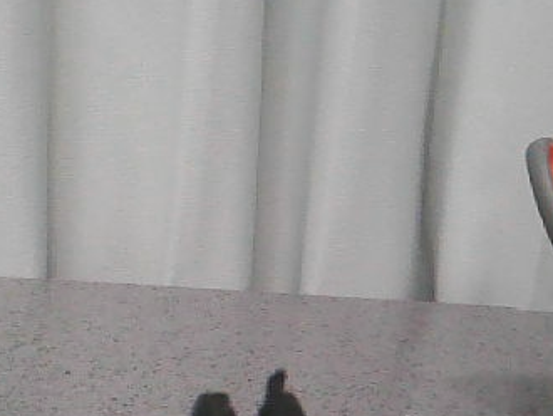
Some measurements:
Which sits closer to the camera, the point at (x=141, y=366) or the point at (x=51, y=12), in this frame?
Answer: The nearer one is the point at (x=141, y=366).
From where this photo was taken, how far away is the point at (x=0, y=301), in cm? Roughly is fine.
Answer: 58 cm from the camera.
How far does the camera sit from the point at (x=25, y=317), in cm? Roughly is fine.
Answer: I'd say 55 cm.
The point at (x=84, y=56) — depth, in cm? Roughly is fine.
Answer: 63 cm.
Does the point at (x=389, y=228) lie farther from the camera than the point at (x=540, y=185)? True or false?
Answer: True
I need the actual distance from the point at (x=141, y=366) to the point at (x=25, y=317), not the on-screen one. I need it in cm. Roughly is fine.
Answer: Best guess: 10 cm.
Distance, the point at (x=84, y=56) to the point at (x=540, y=185), in cm? Roughly is fine.
Answer: Around 36 cm, point to point.
